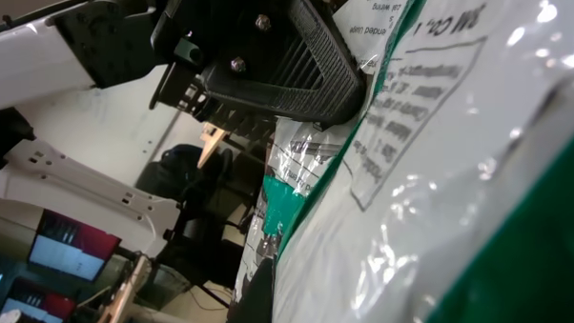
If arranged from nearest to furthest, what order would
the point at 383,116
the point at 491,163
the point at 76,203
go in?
the point at 491,163 → the point at 383,116 → the point at 76,203

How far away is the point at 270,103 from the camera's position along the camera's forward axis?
0.12m

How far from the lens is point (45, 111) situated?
2.63 metres

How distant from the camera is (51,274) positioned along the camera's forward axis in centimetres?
157.2

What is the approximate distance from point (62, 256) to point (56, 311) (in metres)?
0.53

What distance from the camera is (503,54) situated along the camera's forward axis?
5.1 cm

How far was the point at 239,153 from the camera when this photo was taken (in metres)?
2.64

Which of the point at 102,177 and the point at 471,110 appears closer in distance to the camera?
the point at 471,110

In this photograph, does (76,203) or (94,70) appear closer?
(94,70)

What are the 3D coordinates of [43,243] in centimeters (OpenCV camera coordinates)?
(-112.9, 38.0, 142.6)

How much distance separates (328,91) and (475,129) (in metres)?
0.06

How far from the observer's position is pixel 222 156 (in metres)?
2.60

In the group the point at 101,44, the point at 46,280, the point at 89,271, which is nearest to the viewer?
the point at 101,44

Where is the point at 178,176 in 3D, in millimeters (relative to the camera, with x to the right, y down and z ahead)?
(-854, 120, 2447)

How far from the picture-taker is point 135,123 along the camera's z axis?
276.3 centimetres

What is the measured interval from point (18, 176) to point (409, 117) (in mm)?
405

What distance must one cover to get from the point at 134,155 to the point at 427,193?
121.55 inches

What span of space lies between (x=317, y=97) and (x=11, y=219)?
11.292ft

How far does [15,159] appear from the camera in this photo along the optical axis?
0.33 meters

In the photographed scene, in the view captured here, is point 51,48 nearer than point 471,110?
No

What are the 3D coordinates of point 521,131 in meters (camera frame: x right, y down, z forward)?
(0.033, -0.004, 0.044)

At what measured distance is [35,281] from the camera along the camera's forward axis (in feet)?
5.63

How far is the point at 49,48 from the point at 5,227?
10.632 ft
